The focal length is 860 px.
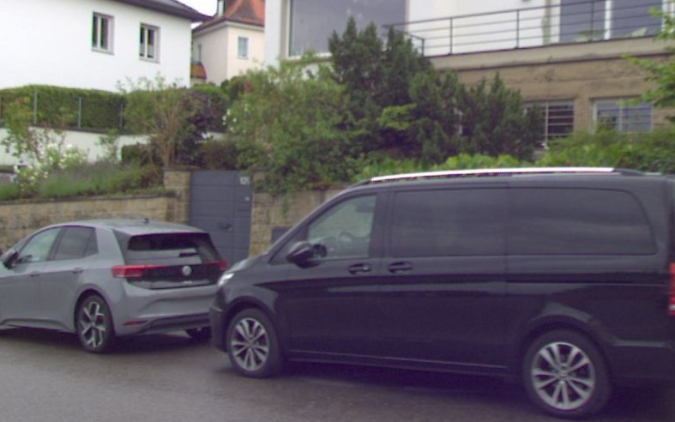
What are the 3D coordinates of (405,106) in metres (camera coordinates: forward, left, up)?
(13.93, -1.12, 1.66)

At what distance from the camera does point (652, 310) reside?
6045 mm

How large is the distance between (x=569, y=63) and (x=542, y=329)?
28.9ft

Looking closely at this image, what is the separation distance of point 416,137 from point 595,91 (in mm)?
3203

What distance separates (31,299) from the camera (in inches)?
433

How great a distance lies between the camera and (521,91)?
15040mm

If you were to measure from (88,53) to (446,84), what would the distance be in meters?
26.2

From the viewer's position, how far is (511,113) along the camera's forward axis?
13.0 m

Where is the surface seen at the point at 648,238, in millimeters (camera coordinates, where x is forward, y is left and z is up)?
(6114, -2255, -195)

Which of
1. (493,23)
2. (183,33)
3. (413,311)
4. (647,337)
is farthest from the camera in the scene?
(183,33)

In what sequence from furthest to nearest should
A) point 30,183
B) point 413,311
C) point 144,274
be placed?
point 30,183 → point 144,274 → point 413,311

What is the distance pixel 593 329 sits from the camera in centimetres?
635

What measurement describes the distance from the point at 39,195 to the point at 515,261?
15.2m

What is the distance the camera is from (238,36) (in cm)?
6395

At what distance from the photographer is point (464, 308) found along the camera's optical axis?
22.1 ft

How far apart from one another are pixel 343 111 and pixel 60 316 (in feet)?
21.1

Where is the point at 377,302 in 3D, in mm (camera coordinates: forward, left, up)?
(7418, -359, -772)

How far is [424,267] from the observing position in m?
7.10

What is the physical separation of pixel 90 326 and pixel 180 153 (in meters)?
9.53

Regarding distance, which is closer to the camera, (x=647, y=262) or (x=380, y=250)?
(x=647, y=262)

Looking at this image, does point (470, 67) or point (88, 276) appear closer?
point (88, 276)

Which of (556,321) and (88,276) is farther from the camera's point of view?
(88,276)

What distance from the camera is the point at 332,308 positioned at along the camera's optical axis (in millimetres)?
7627
